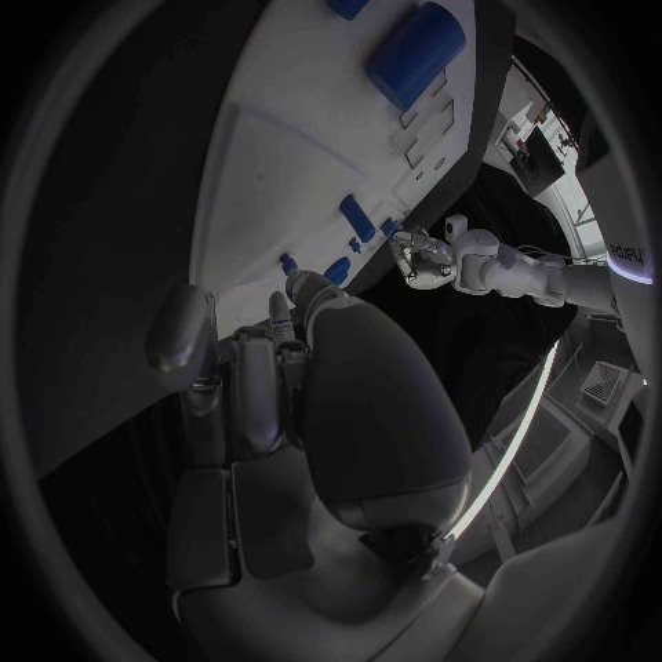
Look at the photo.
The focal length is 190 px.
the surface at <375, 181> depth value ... 18.2 cm.
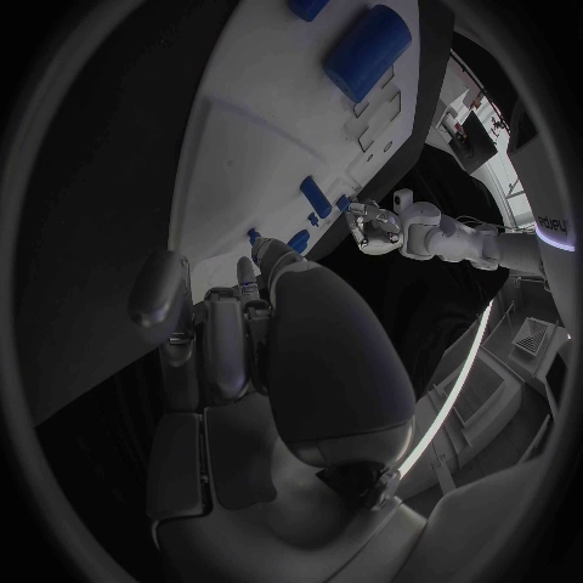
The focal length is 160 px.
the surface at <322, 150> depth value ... 15.1 cm.
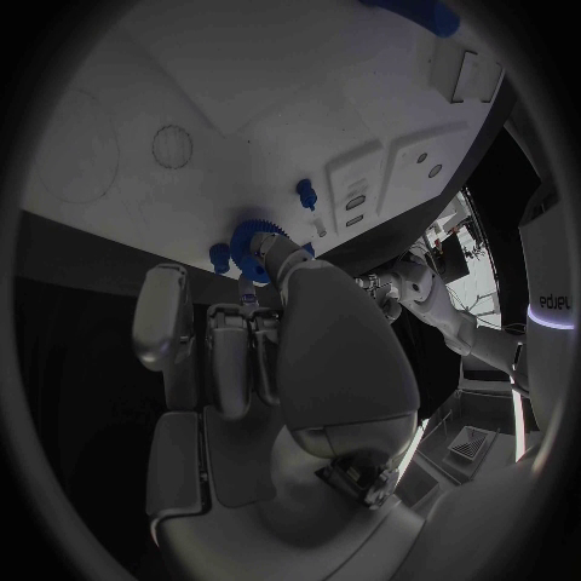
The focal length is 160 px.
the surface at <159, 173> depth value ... 7.0 cm.
